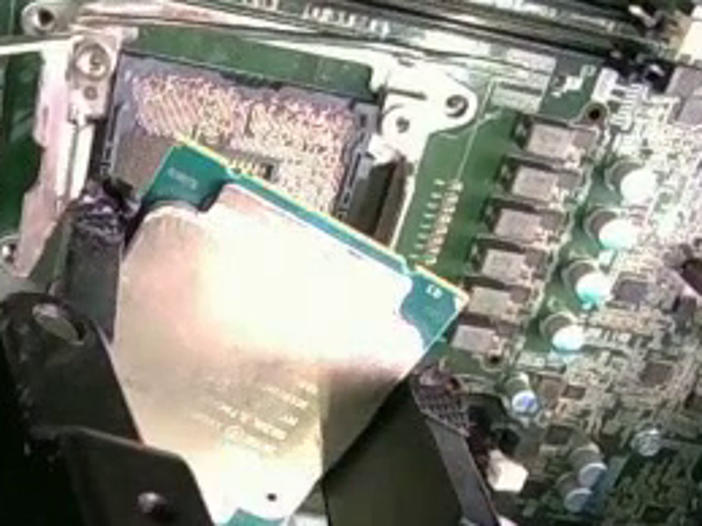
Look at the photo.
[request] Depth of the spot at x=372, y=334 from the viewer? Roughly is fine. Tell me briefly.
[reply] The spot at x=372, y=334 sits about 6 inches away.
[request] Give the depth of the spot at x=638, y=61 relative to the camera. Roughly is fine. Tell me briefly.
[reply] 10 inches, roughly.
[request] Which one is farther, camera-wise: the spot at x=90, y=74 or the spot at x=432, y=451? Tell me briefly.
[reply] Probably the spot at x=90, y=74.
